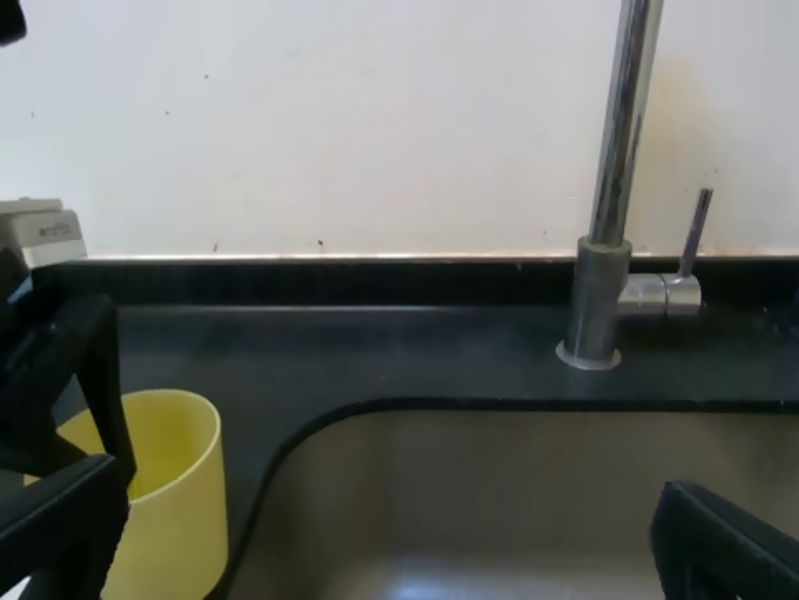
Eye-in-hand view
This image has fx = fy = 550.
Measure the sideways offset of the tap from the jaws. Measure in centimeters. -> Roughly 15.2 centimeters to the right.
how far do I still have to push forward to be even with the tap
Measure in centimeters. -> Approx. 30.9 centimeters.
